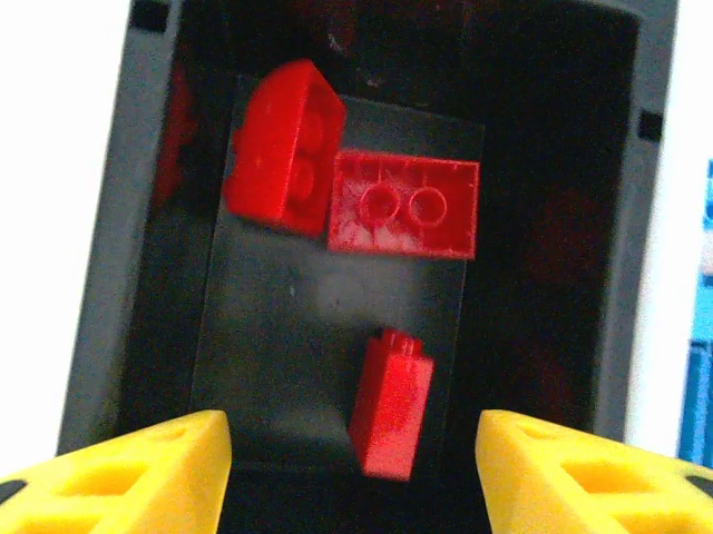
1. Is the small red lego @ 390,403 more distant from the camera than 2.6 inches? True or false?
true
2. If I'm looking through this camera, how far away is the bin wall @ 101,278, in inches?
3.2 inches or so.
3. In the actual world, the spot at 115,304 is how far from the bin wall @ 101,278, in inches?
Approximately 0.2 inches.
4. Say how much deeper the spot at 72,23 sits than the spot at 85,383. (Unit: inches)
By about 2.8 inches.
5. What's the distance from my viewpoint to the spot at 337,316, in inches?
That's 6.6 inches.
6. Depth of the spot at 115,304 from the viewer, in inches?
3.3 inches from the camera.
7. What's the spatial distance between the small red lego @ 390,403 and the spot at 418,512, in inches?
Roughly 1.7 inches in a straight line.
